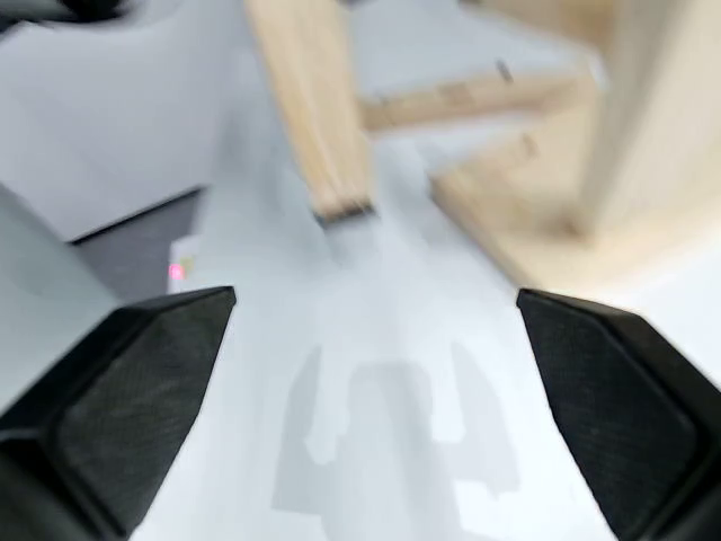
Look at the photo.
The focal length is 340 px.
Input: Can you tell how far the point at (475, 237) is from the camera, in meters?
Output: 0.232 m.
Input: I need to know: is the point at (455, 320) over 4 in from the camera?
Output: Yes.
